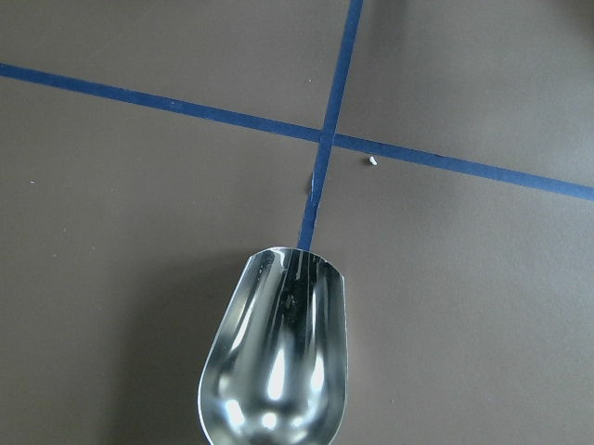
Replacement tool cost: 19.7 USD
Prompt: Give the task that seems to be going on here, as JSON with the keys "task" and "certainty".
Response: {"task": "possibly scooping up a small white bit from the surface", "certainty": "low"}

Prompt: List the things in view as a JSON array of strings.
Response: ["shiny metal scoop", "grey surface with crossing blue lines", "small white bit"]

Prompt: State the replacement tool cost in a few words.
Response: 19.7 USD

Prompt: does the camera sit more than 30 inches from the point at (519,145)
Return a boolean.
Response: False

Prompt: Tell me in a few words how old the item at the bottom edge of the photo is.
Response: Can't tell from the photo

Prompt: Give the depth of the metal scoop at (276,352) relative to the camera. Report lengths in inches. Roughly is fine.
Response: 12 inches

